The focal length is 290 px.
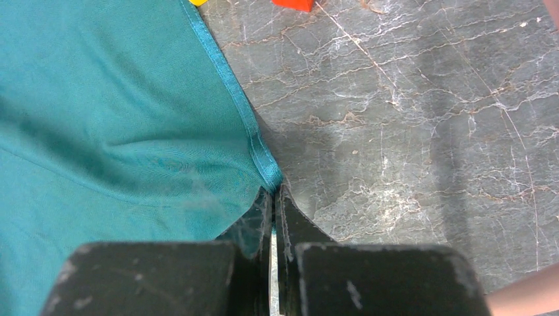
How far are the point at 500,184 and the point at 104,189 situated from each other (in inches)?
10.61

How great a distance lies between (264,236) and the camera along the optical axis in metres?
0.083

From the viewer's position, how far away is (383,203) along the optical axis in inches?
7.19

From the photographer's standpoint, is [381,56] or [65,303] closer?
[65,303]

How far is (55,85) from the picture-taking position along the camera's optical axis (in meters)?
0.221

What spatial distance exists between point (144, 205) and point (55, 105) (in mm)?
108

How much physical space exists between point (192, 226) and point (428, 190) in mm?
163

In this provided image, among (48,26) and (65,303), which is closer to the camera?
(65,303)

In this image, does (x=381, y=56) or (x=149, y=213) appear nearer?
(x=381, y=56)

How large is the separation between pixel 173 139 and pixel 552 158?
9.22 inches

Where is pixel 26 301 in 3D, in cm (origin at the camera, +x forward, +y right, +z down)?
(25.2, -22.3, 12.6)

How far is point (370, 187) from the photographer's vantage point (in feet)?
0.601

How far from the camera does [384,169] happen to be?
18.0 centimetres

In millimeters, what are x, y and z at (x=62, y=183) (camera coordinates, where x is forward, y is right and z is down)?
(230, -175, 20)

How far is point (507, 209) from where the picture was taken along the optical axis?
0.169m

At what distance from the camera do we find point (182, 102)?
0.198m

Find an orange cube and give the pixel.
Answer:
[294, 2]

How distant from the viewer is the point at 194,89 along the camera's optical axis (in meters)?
0.196
